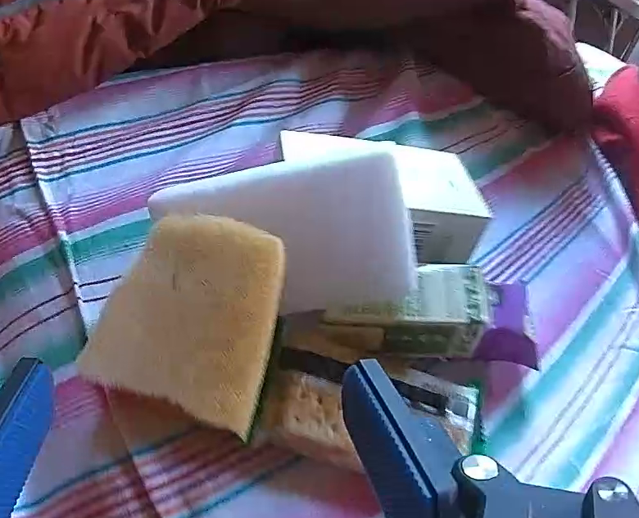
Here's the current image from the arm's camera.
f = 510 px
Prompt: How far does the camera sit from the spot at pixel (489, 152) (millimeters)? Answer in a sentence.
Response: The distance between the lens and the spot at pixel (489, 152) is 367 millimeters.

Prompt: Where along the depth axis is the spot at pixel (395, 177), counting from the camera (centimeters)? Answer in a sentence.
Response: Measured from the camera, the spot at pixel (395, 177) is 17.6 centimeters away.

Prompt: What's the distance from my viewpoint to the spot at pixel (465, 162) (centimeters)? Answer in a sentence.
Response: The camera sees the spot at pixel (465, 162) at a depth of 34.9 centimeters.

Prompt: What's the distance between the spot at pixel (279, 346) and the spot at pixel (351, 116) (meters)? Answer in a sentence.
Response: The actual distance between the spot at pixel (279, 346) and the spot at pixel (351, 116) is close to 0.186 meters.

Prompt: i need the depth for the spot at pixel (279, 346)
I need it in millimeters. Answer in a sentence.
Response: The camera is separated from the spot at pixel (279, 346) by 201 millimeters.

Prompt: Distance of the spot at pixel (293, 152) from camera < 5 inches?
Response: No

